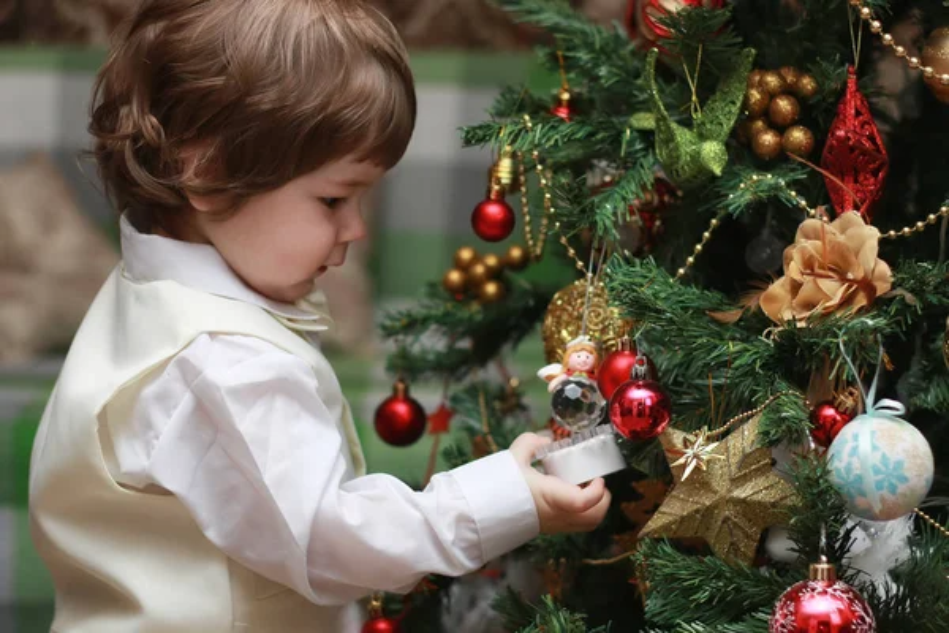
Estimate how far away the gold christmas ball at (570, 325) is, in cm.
180.7
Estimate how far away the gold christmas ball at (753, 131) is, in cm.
174.3
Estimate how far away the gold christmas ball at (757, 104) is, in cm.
173.0
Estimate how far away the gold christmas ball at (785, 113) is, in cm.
172.0
